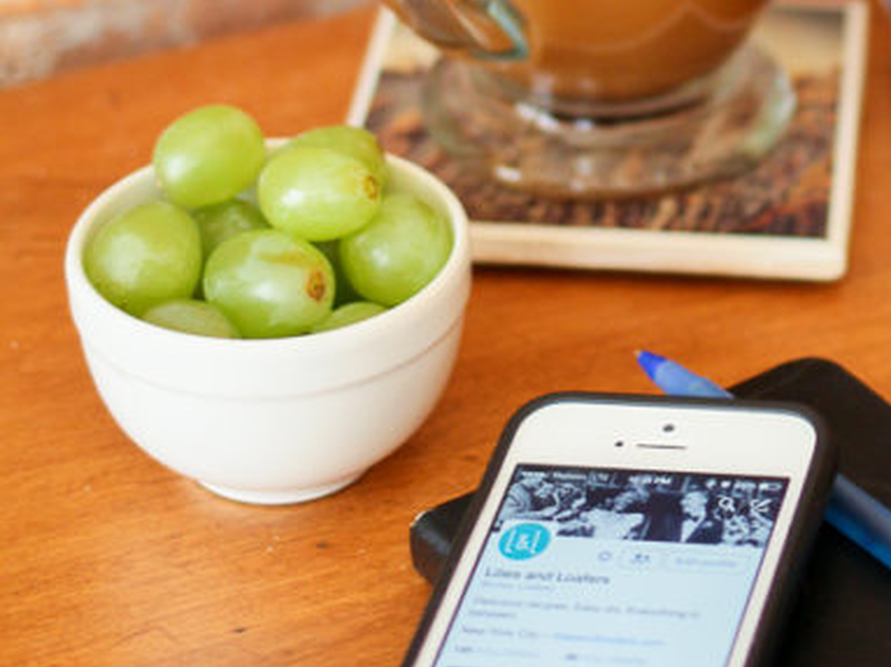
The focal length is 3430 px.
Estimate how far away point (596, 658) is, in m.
0.555
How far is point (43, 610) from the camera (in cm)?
60.0
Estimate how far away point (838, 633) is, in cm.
57.4
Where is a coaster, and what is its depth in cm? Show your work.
Pixel: (687, 219)
Opposite edges: (359, 124), (854, 161)
Size in the image = sqrt((854 - 359)**2 + (161 - 124)**2) = 496 px
Physical size ~ 10.3 cm
Depth = focal length * physical size / size in the image = 3430 * 10.3 / 496 = 71.2 cm
